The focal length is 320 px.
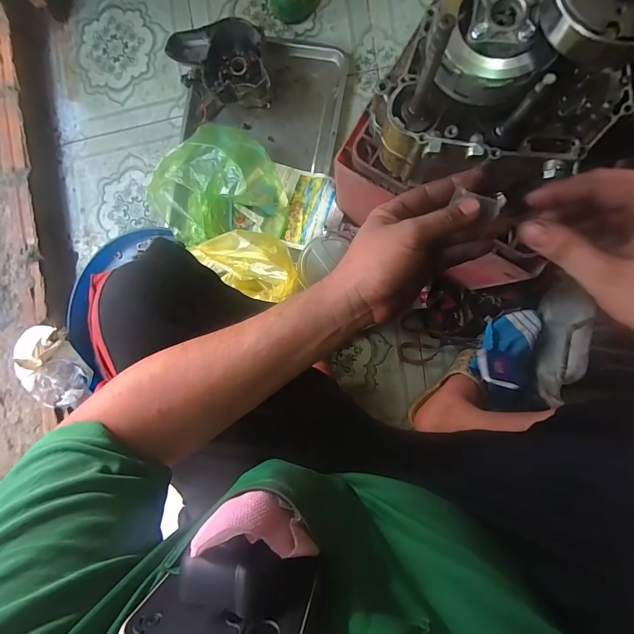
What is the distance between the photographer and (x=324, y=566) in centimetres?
17.3

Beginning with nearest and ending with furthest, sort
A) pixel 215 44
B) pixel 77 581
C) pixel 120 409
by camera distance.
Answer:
pixel 77 581 → pixel 120 409 → pixel 215 44

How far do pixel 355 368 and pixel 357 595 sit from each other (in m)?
0.542

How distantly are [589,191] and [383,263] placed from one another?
0.144m

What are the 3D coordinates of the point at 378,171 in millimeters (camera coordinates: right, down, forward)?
(86, -208, 462)

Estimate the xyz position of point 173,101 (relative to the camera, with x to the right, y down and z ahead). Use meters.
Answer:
(-0.342, -0.512, 0.751)

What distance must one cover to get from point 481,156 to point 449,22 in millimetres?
132

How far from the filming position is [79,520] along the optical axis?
175 millimetres

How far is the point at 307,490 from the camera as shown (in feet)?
0.707

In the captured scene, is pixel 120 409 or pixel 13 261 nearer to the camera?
pixel 120 409

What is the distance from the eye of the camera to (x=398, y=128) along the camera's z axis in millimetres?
350

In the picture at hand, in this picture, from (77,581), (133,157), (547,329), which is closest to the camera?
(77,581)

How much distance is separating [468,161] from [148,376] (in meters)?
0.379

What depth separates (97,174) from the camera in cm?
75.6

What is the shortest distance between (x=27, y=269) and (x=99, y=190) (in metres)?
0.247

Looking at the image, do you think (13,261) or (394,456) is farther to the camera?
(13,261)

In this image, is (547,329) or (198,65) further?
(198,65)

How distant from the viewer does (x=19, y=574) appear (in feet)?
0.480

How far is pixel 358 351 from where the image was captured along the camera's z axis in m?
0.706

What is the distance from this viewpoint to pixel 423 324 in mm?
684

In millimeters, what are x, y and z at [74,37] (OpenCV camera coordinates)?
(-585, -672, 751)

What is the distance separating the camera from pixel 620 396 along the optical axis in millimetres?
484

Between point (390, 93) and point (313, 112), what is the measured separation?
43.2 centimetres
